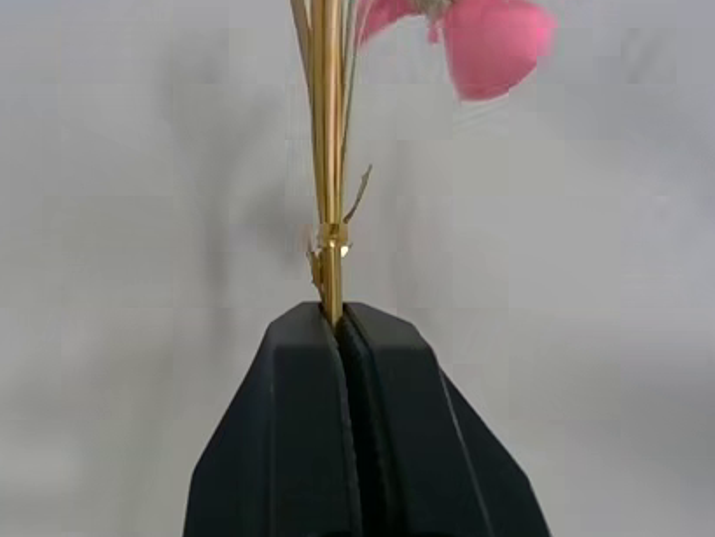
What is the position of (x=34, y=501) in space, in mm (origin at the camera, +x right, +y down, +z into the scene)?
(-97, 70, 196)

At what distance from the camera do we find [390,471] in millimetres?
64

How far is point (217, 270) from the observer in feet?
0.897

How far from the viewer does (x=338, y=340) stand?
0.089 m

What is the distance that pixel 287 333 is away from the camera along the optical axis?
0.082 metres

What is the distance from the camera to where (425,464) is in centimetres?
6.5

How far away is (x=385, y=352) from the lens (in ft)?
0.253

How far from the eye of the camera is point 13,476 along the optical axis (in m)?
0.200

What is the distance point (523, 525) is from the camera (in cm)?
6.4

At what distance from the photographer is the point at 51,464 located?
20.4cm

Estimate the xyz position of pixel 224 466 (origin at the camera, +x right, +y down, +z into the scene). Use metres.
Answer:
(-0.013, 0.019, 0.066)
